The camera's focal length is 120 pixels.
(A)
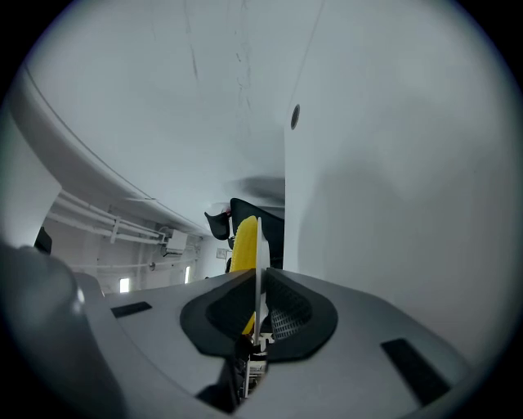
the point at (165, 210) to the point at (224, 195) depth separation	28in
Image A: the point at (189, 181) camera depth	34in
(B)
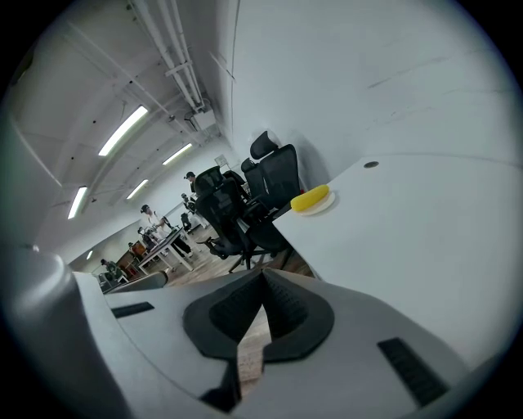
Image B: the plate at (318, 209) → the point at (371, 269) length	10in
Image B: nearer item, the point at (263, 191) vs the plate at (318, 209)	the plate at (318, 209)
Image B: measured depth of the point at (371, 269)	6in
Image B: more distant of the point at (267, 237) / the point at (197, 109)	the point at (197, 109)
